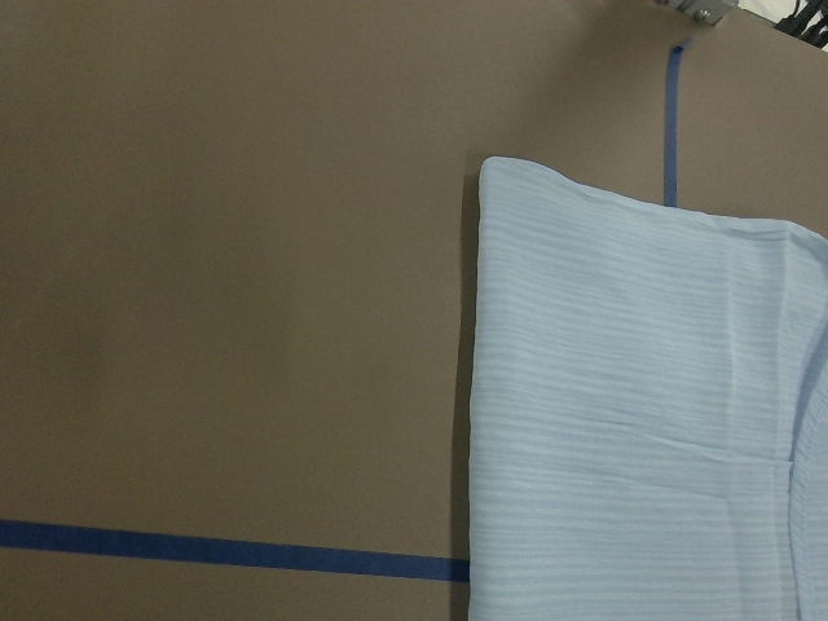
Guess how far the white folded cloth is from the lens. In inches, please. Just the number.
13.4

